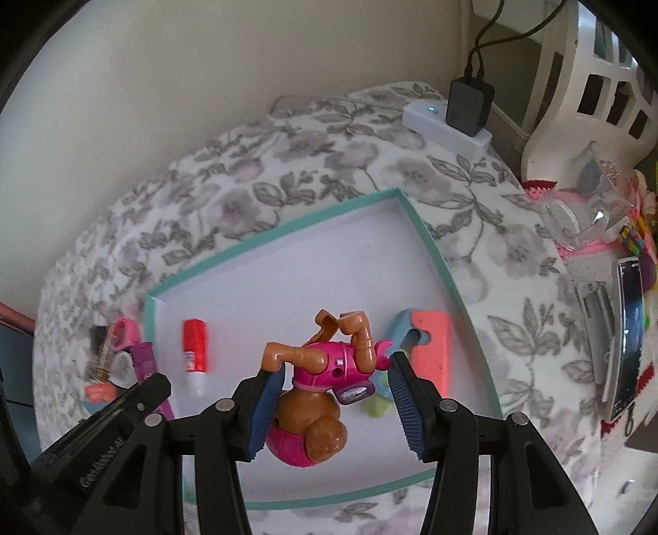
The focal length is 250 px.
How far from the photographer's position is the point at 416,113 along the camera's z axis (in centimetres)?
24.7

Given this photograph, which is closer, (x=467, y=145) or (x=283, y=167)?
(x=467, y=145)

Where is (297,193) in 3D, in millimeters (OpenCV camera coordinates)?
(-41, -108, 266)

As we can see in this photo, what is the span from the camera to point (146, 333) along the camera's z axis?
0.695ft

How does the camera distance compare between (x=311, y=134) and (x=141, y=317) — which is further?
(x=311, y=134)

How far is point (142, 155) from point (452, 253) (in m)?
0.557

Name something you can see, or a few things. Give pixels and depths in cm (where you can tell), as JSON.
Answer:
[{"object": "white basket", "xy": [596, 95]}, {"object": "black adapter", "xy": [448, 119], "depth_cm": 22.2}, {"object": "phone", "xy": [629, 325]}, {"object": "clear cup", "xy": [588, 206]}]

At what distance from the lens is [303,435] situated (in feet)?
0.303

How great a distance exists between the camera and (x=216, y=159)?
0.325 metres

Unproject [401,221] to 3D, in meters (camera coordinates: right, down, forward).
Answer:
(0.064, -0.065, 0.226)

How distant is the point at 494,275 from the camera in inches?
7.75

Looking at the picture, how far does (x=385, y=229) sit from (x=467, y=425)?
192mm

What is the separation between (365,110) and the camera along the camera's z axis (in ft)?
0.998

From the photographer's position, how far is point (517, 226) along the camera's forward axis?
0.207 metres

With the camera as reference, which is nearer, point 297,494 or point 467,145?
point 297,494

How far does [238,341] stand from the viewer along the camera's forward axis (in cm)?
21.8

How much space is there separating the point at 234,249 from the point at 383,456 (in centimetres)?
22.2

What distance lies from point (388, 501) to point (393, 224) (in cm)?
24.7
